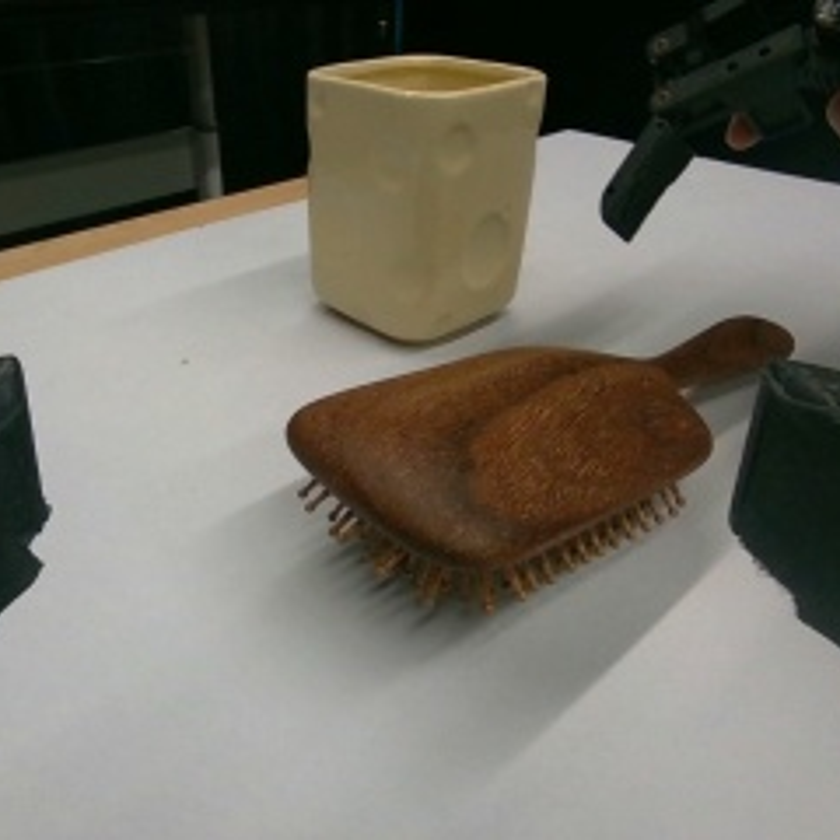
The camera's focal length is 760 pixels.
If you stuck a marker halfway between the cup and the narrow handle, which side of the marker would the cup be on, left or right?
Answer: Left.
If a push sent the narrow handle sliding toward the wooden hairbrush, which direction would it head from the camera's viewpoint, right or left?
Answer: Left.
